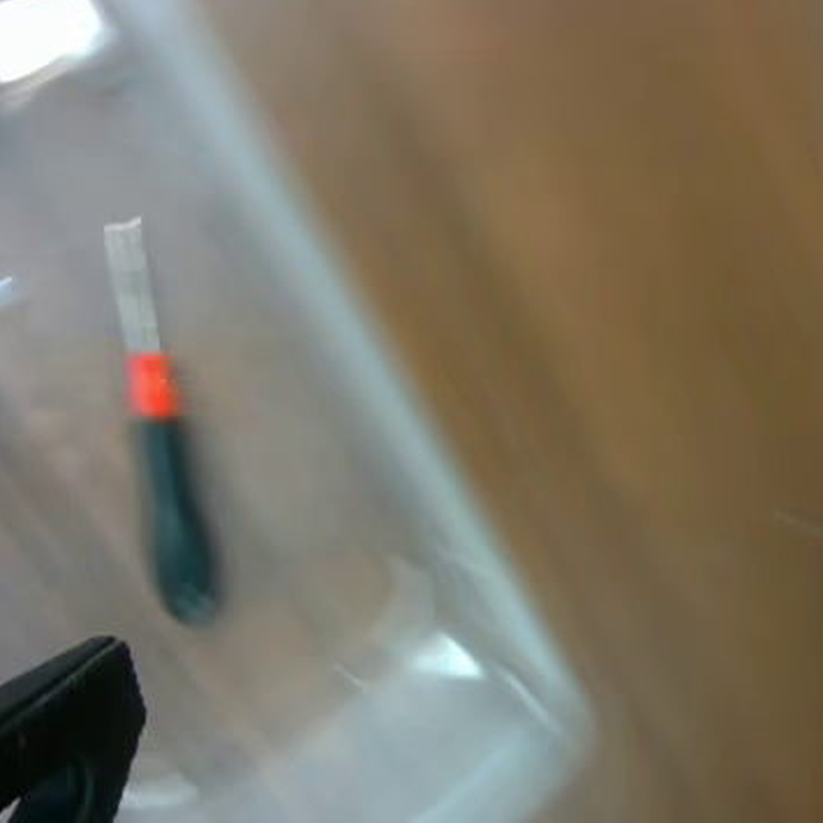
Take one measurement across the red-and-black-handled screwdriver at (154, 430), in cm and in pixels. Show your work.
Physical span ≈ 15.5 cm
Edge pixels: (109, 224), (197, 624)
Span in the image = √((197 - 109)² + (624 - 224)²) = 410 px
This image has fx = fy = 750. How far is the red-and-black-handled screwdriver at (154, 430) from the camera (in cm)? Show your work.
Depth = focal length · physical span / span in the image = 750 · 15.5 / 410 = 28.4 cm
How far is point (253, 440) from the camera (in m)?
0.295
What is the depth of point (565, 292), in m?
0.336
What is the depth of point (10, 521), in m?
0.269
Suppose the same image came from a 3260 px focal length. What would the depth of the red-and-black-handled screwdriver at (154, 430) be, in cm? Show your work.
Depth = focal length · physical span / span in the image = 3260 · 15.5 / 410 = 123.2 cm
